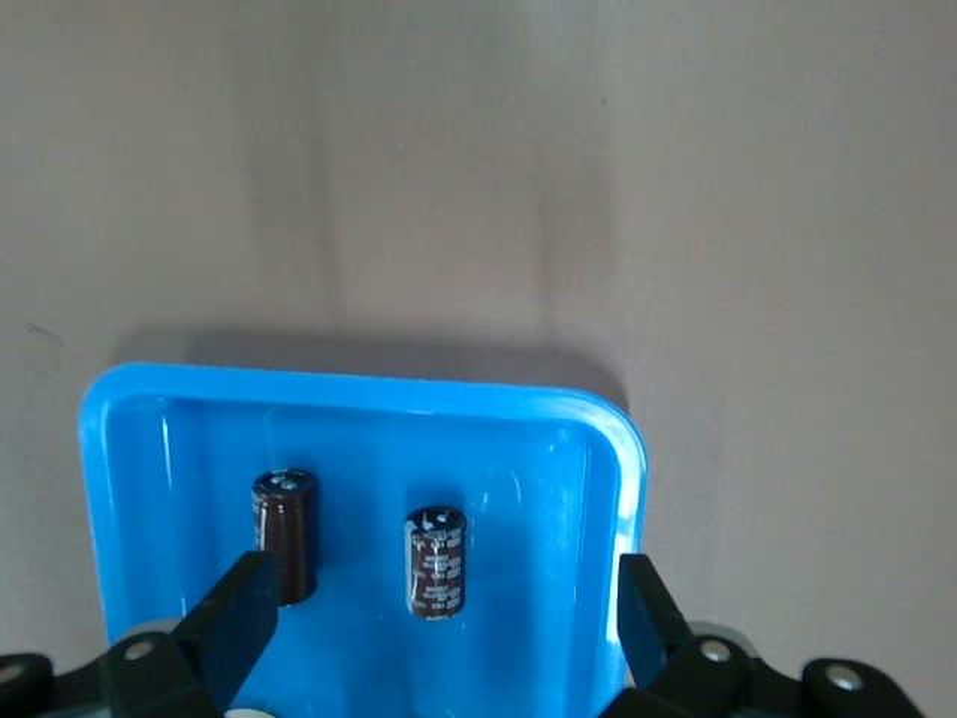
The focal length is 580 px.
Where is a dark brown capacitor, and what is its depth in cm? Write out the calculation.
Location: (284, 492)
Edge pixels: (284, 470), (284, 605)
Size in the image = 605 - 470 = 135 px
Physical size ≈ 6.6 cm
Depth = focal length × physical size / size in the image = 580 × 6.6 / 135 = 28.4 cm
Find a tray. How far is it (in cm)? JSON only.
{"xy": [540, 464], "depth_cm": 28.4}
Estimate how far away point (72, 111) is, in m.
0.270
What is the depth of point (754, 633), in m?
0.295
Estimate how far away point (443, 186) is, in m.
0.260
